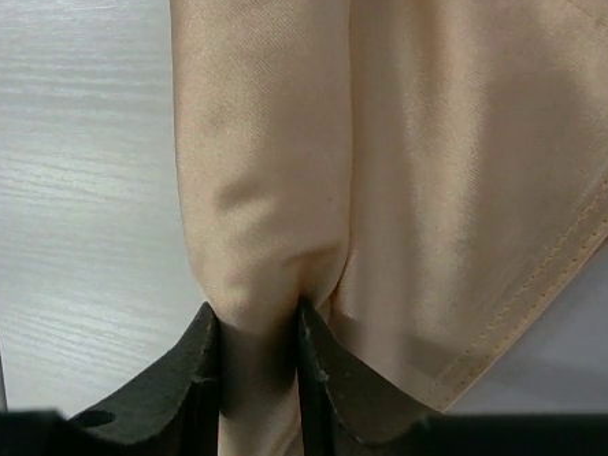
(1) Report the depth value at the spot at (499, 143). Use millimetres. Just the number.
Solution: 115
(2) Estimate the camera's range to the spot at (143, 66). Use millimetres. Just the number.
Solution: 151
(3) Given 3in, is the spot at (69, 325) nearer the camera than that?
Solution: no
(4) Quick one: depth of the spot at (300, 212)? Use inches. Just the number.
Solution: 4.8
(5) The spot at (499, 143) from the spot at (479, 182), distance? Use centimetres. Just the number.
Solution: 0.9
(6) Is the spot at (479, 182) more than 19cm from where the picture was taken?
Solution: no
